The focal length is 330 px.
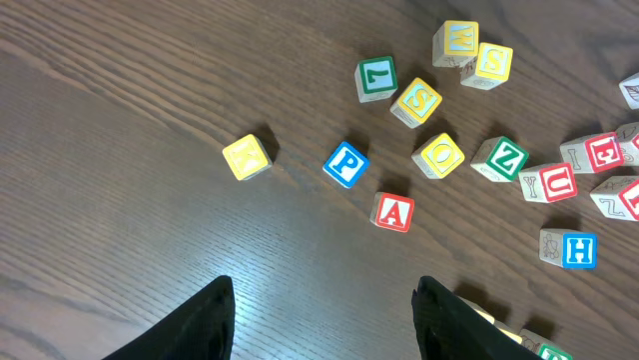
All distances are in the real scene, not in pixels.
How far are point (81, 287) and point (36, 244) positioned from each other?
0.058m

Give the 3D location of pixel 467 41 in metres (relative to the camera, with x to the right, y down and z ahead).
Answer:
(0.126, -0.120, 0.279)

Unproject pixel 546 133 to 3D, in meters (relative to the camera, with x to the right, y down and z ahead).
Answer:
(0.218, -0.045, 0.312)

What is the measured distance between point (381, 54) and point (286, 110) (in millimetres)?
106

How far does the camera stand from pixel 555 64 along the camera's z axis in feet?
1.025

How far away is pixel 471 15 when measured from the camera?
1.020 feet

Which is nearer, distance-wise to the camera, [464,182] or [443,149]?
[443,149]

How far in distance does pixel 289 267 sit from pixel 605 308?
1.017ft

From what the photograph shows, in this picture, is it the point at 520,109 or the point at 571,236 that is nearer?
the point at 571,236

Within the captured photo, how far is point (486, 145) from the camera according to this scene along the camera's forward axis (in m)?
0.300

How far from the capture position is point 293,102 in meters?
0.307

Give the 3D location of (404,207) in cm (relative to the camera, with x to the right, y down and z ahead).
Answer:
(7.1, 2.3, 27.9)

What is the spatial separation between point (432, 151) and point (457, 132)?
0.168ft

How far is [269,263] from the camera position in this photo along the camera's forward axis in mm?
307

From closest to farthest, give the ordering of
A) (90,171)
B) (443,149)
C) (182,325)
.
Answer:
(182,325), (443,149), (90,171)

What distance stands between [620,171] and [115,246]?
1.611 ft

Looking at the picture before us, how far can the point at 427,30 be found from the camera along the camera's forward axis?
0.310 metres

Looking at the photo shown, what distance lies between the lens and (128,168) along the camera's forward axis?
0.304m

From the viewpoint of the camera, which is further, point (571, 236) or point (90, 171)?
point (90, 171)

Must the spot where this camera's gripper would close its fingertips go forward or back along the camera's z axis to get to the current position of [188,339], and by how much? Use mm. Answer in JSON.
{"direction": "back", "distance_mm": 27}

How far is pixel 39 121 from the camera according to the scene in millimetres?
302

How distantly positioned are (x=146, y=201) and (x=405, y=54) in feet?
0.929

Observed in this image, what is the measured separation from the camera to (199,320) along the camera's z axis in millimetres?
73

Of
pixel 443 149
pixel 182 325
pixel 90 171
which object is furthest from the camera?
pixel 90 171

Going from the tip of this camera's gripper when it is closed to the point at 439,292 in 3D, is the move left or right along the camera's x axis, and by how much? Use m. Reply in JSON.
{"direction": "right", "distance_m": 0.031}

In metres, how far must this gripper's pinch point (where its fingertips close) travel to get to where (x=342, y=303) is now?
0.229

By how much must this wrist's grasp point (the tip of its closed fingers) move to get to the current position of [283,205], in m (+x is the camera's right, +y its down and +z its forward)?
(-0.036, -0.010, 0.212)
